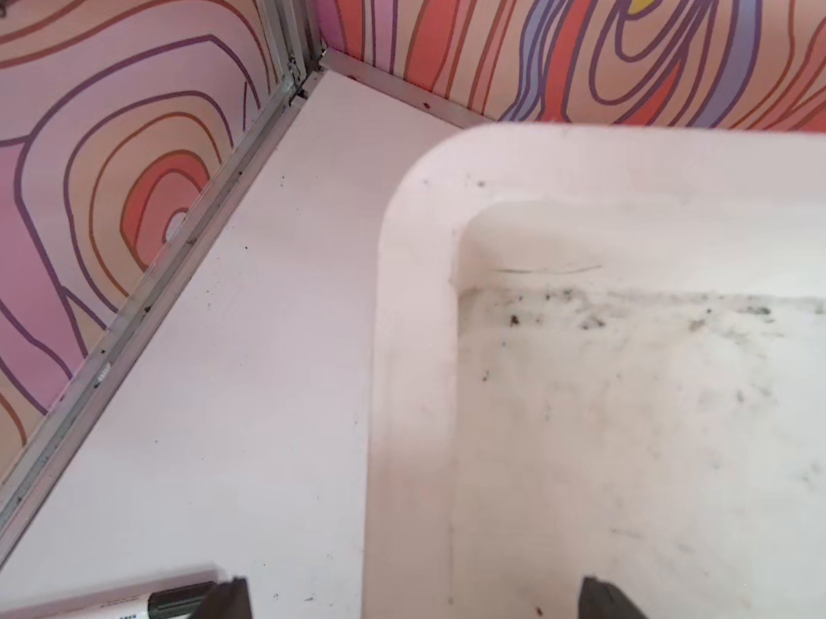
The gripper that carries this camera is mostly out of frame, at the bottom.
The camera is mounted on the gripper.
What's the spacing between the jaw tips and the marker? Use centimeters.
28.7 centimeters
